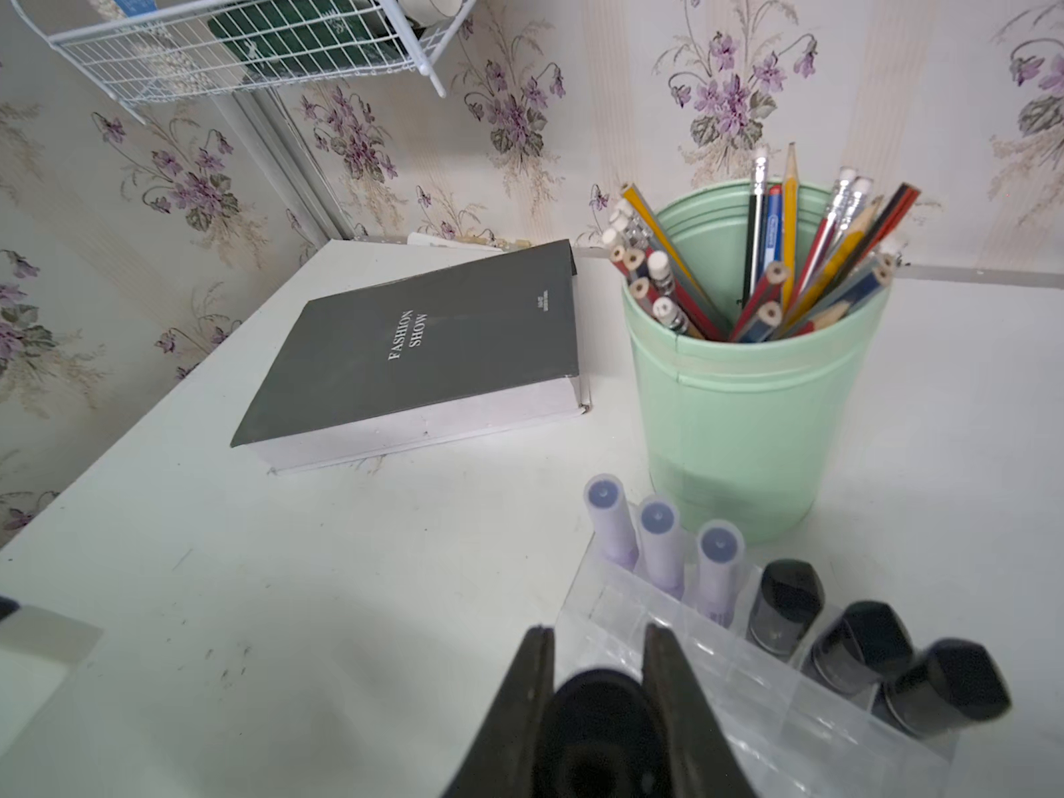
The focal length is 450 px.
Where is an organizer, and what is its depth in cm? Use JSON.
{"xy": [199, 48], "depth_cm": 27.9}
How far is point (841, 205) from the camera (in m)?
0.182
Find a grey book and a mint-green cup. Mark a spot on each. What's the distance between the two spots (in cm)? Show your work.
Grey book: pixel (438, 356), depth ~ 34.9 cm
Mint-green cup: pixel (740, 405), depth ~ 16.7 cm
Offset in the image plane ~ 17.8 cm
Depth offset = 34.9 - 16.7 = 18.2 cm
Straight-line distance = sqrt(offset in the image plane**2 + depth offset**2) = sqrt(17.8**2 + 18.2**2) = 25.5 cm
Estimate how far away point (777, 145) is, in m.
0.378
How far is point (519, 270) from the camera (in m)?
0.398
